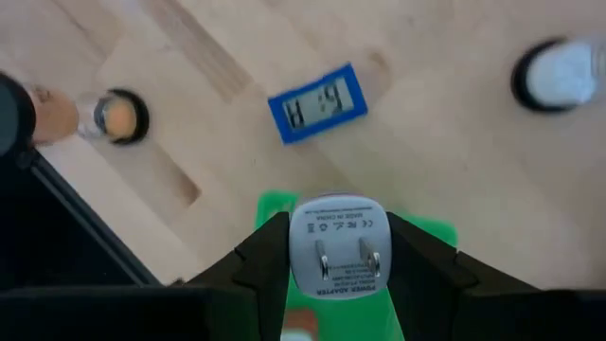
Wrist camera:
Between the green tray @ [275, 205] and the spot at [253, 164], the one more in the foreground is the green tray @ [275, 205].
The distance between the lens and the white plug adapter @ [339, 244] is 91 millimeters.
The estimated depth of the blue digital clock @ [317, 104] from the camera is 213 millimeters.
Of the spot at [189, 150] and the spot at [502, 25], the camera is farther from the spot at [189, 150].
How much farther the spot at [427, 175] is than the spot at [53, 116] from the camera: 44 millimeters.
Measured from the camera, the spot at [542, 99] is 193 millimeters away.
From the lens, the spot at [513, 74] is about 199 millimeters away.
